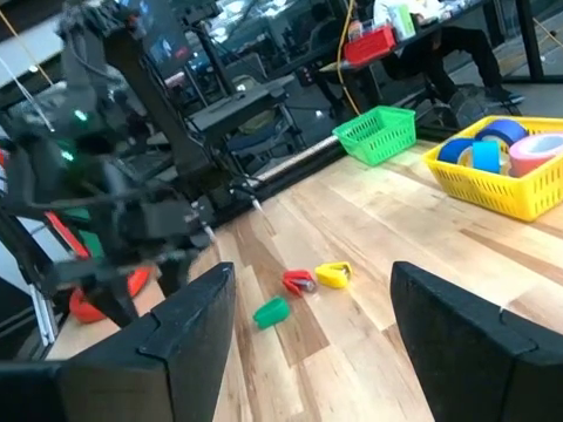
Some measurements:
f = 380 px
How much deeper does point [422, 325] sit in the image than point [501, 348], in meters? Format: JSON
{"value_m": 0.026}

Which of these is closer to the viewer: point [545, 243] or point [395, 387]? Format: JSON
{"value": "point [395, 387]"}

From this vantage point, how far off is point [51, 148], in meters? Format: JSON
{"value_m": 0.344}

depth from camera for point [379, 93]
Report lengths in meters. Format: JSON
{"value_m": 3.549}

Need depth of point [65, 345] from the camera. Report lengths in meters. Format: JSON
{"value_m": 0.602}

